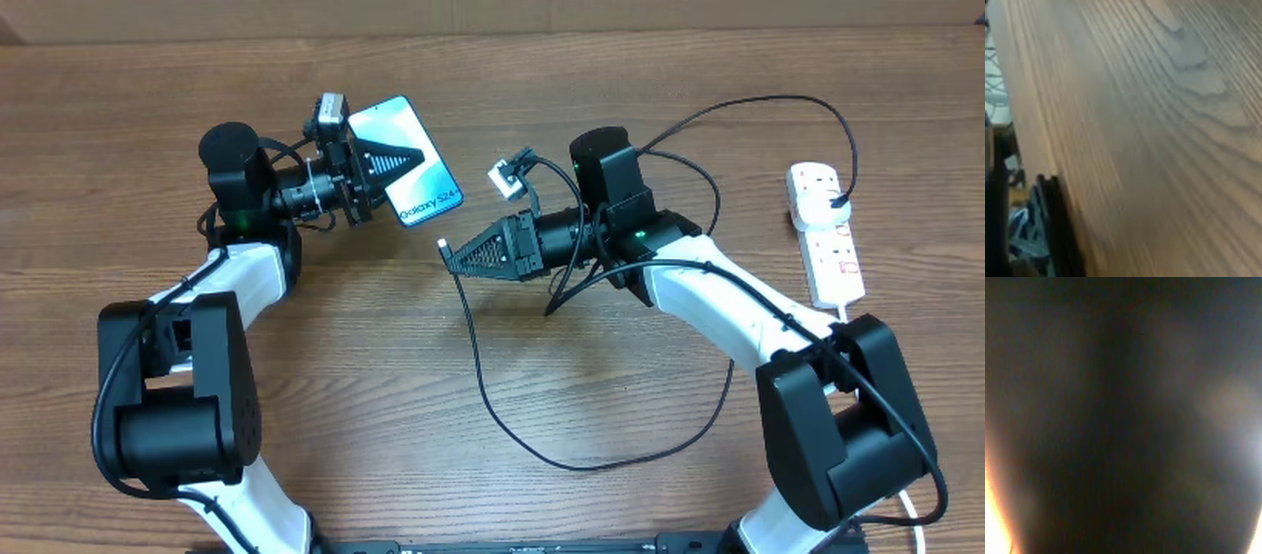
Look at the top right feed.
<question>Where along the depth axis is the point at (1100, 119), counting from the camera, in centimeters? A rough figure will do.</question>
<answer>50 centimeters.</answer>
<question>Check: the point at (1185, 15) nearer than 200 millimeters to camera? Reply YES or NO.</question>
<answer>NO.</answer>
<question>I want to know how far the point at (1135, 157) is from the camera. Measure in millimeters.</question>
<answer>450 millimeters.</answer>
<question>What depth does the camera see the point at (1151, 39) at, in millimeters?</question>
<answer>448 millimeters.</answer>
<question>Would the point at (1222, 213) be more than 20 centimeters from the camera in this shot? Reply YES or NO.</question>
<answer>YES.</answer>
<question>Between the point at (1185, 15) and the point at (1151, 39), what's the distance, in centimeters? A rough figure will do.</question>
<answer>4 centimeters.</answer>
